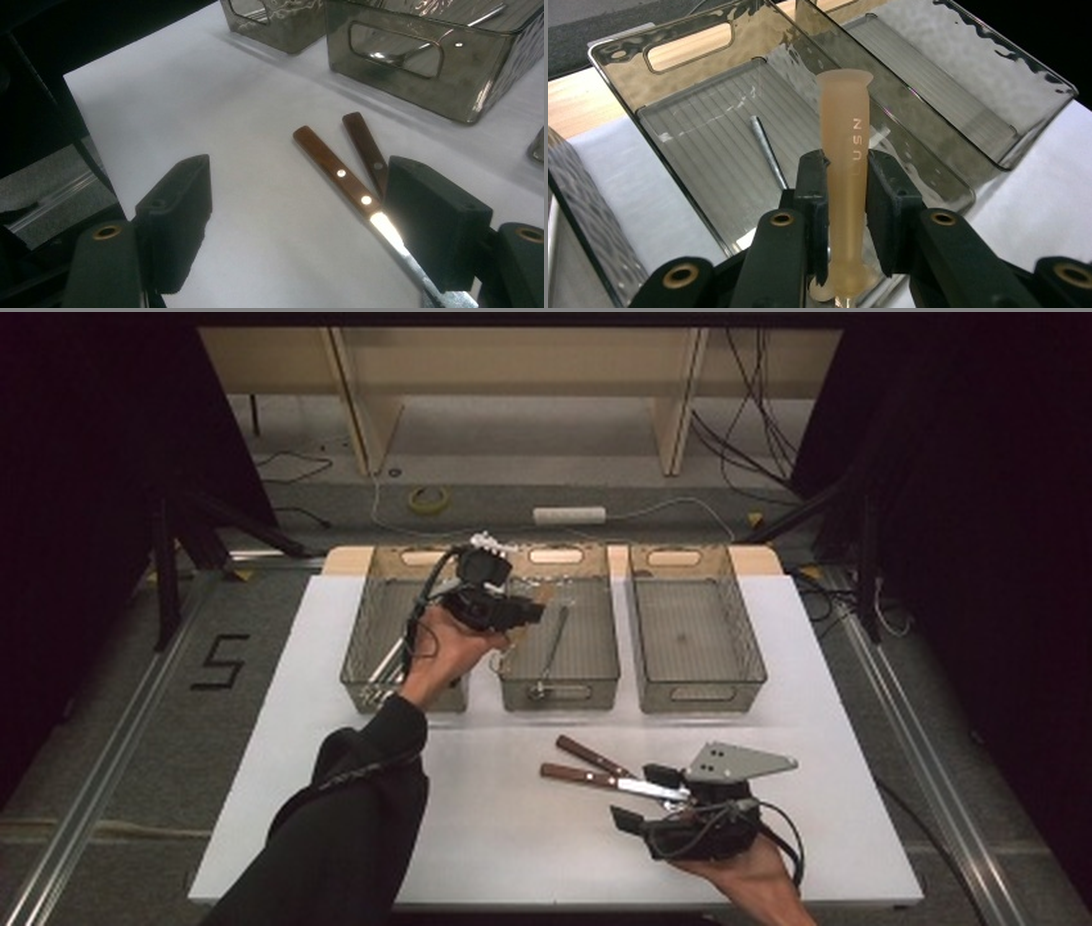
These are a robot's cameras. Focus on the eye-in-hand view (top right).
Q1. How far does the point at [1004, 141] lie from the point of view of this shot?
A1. 32.8 cm.

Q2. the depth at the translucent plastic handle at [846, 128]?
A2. 8.3 cm.

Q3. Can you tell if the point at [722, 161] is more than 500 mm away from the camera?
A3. Nope.

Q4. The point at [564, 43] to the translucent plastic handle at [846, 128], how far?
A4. 152.3 cm.

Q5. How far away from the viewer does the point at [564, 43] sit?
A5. 112.6 cm.

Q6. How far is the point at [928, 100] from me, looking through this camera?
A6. 34.3 cm.

